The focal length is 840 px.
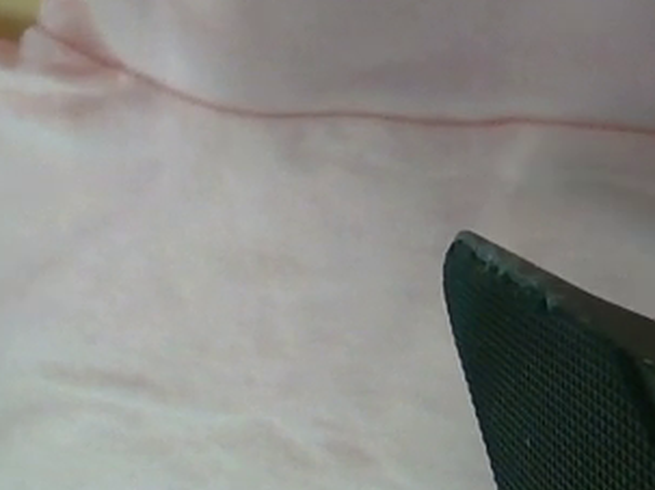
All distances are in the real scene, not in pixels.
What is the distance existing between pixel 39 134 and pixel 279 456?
105 millimetres

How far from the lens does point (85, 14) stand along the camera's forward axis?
189 millimetres

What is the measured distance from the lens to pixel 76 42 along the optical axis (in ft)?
0.64

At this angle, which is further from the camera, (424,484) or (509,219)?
(424,484)

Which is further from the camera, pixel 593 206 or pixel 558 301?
pixel 593 206

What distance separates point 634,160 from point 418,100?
4.1 cm

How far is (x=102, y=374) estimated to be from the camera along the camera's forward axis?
241mm

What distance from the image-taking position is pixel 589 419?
104mm

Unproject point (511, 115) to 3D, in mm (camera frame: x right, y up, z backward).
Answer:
(35, 25, -164)

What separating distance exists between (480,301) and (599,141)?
0.04 m

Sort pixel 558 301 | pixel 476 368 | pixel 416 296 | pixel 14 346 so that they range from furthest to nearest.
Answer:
1. pixel 14 346
2. pixel 416 296
3. pixel 476 368
4. pixel 558 301

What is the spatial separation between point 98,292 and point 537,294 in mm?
142

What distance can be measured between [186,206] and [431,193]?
0.06 m

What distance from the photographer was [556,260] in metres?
0.17

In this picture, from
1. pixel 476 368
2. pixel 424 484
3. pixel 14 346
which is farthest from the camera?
pixel 14 346

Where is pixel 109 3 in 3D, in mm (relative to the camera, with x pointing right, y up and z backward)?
(-50, 56, -186)

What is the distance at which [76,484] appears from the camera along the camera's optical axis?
0.878 feet

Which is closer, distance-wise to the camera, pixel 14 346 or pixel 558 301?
pixel 558 301

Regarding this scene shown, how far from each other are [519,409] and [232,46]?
0.318ft

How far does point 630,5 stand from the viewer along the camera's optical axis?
14.8 centimetres

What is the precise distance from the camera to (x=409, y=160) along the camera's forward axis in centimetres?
17.6

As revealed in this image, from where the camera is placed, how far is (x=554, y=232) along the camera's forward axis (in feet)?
0.56

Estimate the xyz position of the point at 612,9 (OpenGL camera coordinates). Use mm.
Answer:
(49, 41, -149)
